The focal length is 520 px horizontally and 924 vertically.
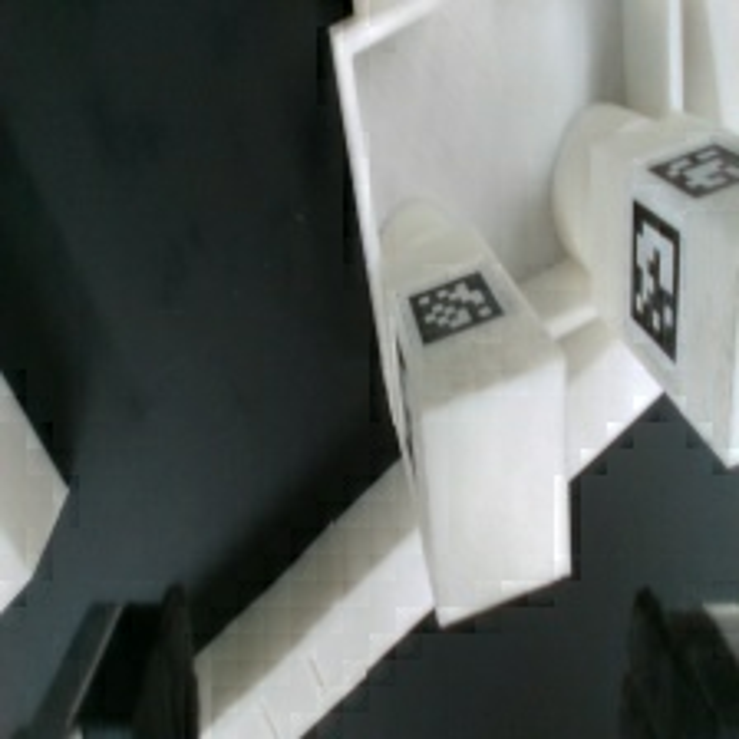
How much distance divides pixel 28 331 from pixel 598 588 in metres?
0.237

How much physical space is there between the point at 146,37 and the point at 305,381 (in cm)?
8.3

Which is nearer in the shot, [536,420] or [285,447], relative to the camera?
[536,420]

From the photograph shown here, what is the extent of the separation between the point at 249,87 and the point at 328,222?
0.119 feet

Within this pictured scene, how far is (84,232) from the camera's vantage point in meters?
0.175

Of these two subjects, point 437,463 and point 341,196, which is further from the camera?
point 341,196

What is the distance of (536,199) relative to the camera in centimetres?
19.1

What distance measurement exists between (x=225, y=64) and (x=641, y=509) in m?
0.199

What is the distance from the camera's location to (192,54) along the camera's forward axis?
168mm

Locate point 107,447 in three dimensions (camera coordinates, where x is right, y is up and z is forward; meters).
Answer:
(-0.098, -0.017, 0.192)

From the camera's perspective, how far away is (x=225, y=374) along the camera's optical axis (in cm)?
19.2

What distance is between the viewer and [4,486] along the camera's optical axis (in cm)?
16.9

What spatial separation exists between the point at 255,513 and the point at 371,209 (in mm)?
89

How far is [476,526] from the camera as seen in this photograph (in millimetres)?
110

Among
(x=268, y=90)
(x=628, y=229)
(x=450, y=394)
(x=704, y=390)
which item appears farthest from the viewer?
(x=268, y=90)

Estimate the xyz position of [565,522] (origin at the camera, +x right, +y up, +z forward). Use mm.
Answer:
(41, -19, 113)

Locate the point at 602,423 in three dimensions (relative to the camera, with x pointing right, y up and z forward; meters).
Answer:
(0.080, -0.012, 0.184)

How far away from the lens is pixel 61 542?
198 millimetres

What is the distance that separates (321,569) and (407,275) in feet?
0.272

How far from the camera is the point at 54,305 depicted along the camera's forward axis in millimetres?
179

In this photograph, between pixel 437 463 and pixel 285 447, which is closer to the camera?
pixel 437 463

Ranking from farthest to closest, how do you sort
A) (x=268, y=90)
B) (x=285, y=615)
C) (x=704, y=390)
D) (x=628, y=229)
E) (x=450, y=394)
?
1. (x=285, y=615)
2. (x=268, y=90)
3. (x=628, y=229)
4. (x=704, y=390)
5. (x=450, y=394)

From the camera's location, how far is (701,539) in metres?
0.239
